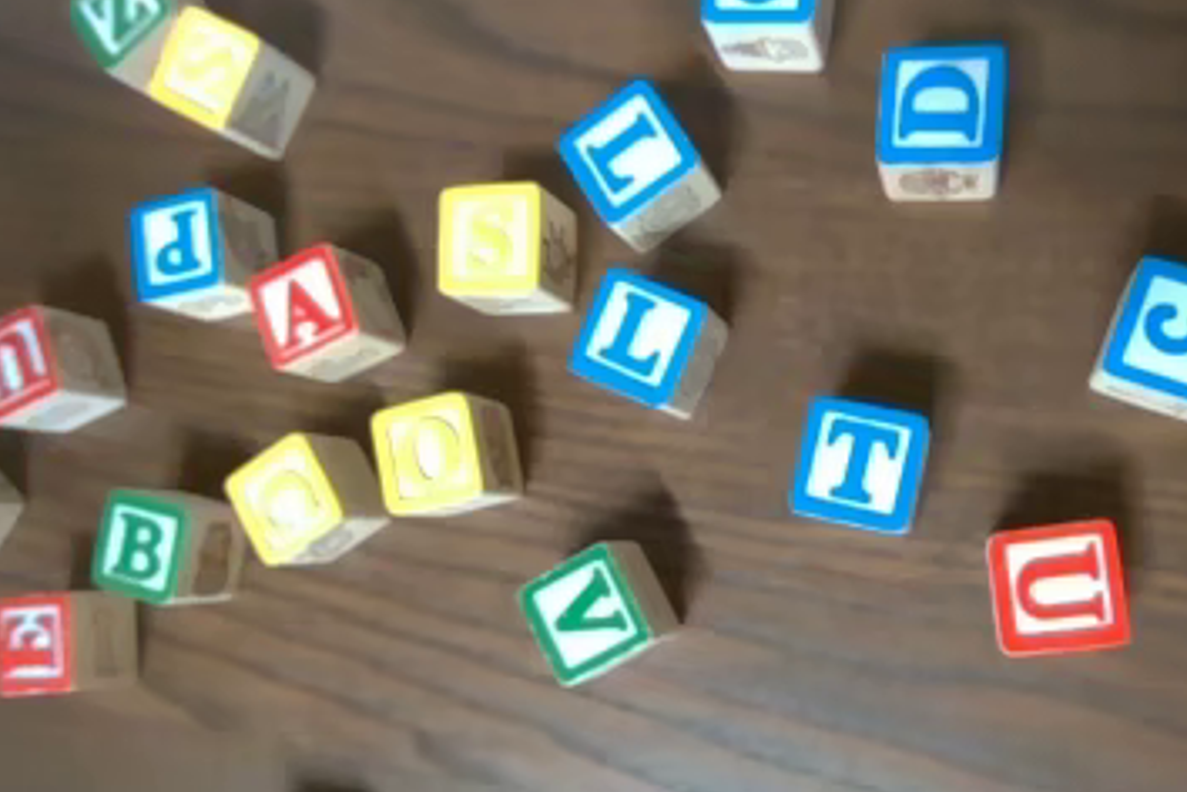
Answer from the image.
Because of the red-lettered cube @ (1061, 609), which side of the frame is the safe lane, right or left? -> Left
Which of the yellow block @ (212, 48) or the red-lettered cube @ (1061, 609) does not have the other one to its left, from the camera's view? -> The yellow block
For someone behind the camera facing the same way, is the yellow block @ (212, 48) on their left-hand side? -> Yes
